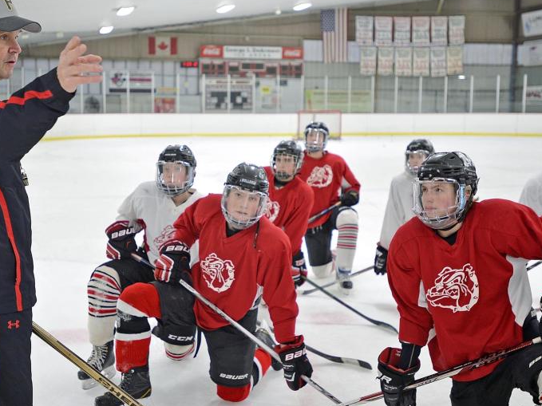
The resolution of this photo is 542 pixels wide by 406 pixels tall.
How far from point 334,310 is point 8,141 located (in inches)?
108

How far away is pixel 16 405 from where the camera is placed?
1482mm

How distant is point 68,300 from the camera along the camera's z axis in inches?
147

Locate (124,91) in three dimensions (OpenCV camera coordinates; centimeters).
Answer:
(-384, -293, 1701)

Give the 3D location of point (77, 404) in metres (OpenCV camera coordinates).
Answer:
(-0.73, 0.75, 2.41)

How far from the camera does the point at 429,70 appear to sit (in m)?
21.1

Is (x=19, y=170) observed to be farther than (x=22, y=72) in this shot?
No

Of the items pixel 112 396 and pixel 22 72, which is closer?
pixel 112 396

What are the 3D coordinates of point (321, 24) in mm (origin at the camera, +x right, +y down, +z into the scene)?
(1607, -5751, 21332)

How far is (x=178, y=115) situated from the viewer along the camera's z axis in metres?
16.6

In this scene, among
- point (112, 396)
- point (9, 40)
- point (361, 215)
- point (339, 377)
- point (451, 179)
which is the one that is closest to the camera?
point (9, 40)

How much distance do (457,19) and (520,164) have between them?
41.0 ft

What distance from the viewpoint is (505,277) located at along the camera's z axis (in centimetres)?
194

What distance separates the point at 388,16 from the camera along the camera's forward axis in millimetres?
21389

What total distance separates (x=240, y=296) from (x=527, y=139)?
48.9 ft

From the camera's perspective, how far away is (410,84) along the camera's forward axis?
20432 millimetres

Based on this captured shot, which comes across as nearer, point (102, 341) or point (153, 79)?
point (102, 341)

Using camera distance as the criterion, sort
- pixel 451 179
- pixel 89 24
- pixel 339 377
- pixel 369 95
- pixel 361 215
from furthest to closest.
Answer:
pixel 369 95 → pixel 89 24 → pixel 361 215 → pixel 339 377 → pixel 451 179

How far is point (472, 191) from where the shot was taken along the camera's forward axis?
197 centimetres

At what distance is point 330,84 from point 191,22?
14.9ft

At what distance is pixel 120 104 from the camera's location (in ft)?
54.3

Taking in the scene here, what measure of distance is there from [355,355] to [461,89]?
55.6 ft

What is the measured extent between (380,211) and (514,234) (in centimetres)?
480
